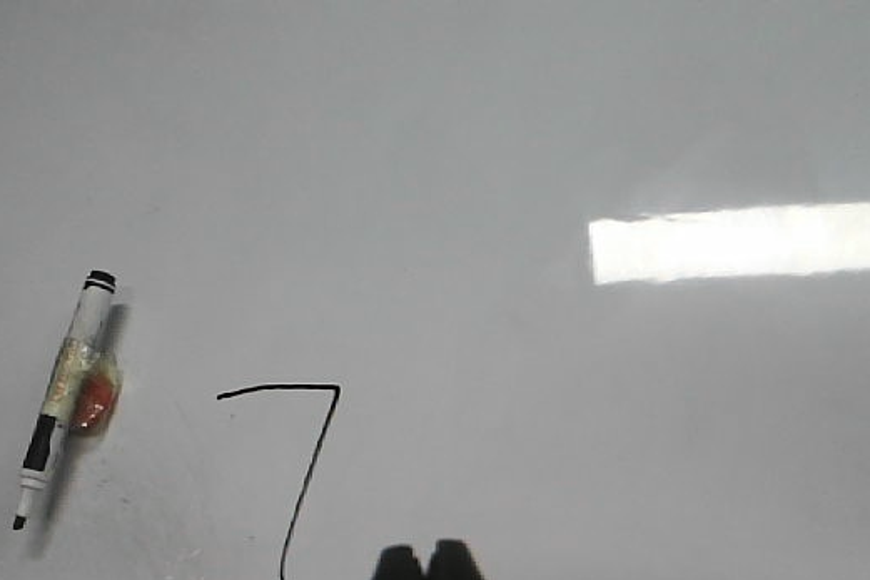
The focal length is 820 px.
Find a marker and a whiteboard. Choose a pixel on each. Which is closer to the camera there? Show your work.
Marker: pixel (74, 363), depth: about 42.4 cm
Whiteboard: pixel (690, 475), depth: about 32.1 cm
Compare the depths: 32.1 < 42.4
Closer: whiteboard
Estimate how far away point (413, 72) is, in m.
0.434
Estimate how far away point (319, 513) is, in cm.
37.3
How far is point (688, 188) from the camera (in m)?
0.359
